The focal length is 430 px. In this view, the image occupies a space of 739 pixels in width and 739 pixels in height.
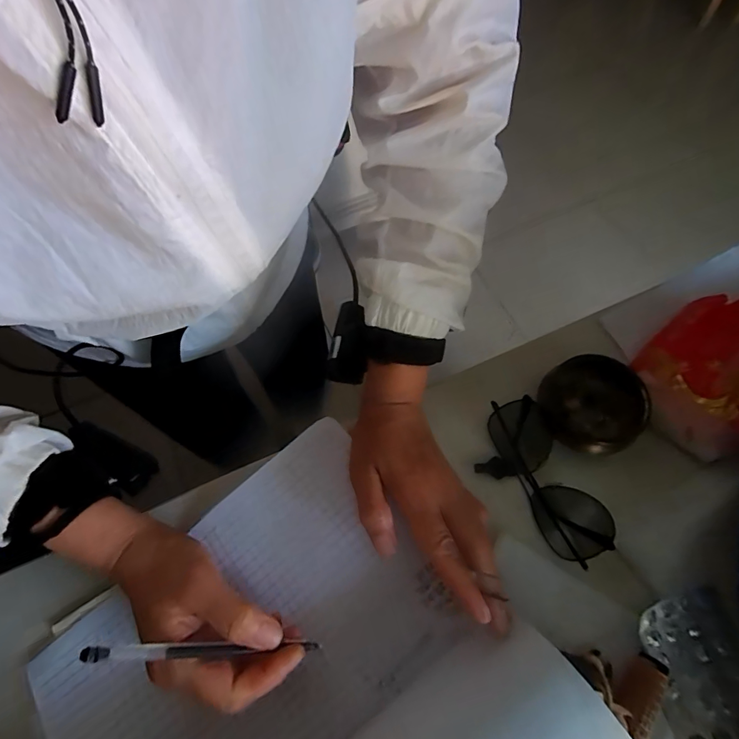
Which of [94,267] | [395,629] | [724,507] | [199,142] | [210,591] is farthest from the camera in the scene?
[724,507]

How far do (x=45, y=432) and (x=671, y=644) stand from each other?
1.557 ft

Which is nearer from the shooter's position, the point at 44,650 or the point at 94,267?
the point at 94,267

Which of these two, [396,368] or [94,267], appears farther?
[396,368]

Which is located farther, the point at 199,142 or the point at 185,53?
the point at 199,142

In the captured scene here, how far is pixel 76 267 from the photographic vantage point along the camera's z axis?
0.19m

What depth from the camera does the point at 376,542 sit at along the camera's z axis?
0.950 ft

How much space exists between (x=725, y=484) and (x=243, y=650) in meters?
0.38

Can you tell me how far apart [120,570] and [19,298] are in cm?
18.3

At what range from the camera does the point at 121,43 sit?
0.456 feet

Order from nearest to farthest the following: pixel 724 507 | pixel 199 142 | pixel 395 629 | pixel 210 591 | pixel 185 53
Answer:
pixel 185 53 < pixel 199 142 < pixel 210 591 < pixel 395 629 < pixel 724 507

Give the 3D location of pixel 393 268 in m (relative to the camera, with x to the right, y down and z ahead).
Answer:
(0.017, -0.073, 0.311)

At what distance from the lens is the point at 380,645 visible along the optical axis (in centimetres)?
29.9

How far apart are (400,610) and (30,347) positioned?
68.1 centimetres

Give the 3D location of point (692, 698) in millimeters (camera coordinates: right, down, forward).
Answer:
(226, 231, 299)

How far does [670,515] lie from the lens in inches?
13.85

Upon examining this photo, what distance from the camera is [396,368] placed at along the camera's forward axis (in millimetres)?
338

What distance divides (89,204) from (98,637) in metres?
0.32

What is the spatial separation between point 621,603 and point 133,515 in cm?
36.4

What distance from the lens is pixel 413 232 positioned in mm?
313

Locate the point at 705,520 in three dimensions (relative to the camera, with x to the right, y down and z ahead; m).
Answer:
(0.266, 0.121, 0.343)

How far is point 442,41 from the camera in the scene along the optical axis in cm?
24.3

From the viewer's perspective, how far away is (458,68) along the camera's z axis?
0.885 ft
